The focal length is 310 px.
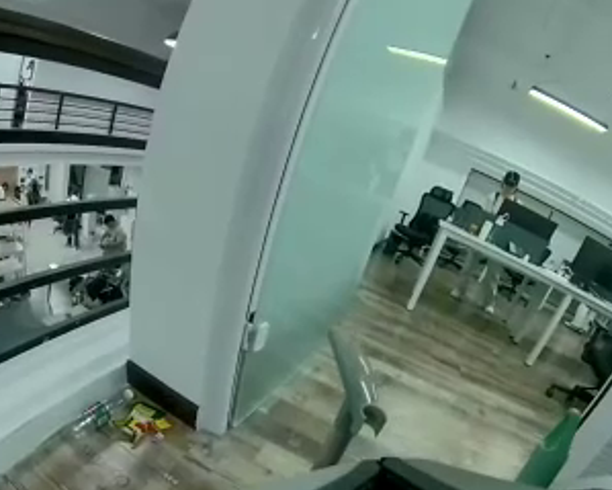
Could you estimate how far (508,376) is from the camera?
5.841 feet

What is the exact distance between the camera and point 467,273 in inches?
137.48

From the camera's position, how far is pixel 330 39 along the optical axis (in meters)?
0.641

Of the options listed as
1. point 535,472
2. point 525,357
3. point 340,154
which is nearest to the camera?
point 535,472

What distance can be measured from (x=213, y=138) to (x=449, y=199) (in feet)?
14.272

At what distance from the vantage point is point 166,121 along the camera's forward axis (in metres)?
0.755

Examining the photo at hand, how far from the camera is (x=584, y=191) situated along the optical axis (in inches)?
141.60

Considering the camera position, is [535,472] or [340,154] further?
[340,154]

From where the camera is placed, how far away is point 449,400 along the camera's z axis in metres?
1.359

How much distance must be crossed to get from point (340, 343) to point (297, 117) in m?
0.548

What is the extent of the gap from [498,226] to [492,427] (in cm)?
196.9

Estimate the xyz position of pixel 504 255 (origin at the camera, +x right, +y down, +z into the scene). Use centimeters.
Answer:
(165.0, 3.1, 226.3)

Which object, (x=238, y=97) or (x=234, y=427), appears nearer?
(x=238, y=97)

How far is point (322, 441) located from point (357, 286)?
2.888ft

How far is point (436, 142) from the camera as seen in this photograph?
481.3 cm

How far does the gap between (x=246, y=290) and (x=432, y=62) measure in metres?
1.219

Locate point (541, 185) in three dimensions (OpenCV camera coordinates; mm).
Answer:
(3545, -1092, 3968)

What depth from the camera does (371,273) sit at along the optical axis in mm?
3259

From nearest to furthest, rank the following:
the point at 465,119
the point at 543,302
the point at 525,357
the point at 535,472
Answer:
1. the point at 535,472
2. the point at 525,357
3. the point at 543,302
4. the point at 465,119

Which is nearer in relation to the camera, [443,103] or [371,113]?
[371,113]

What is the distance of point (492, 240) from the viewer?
2572mm

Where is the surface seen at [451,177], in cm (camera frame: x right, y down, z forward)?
(231.4, -118.5, 473.0)

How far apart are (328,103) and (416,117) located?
80.3 centimetres
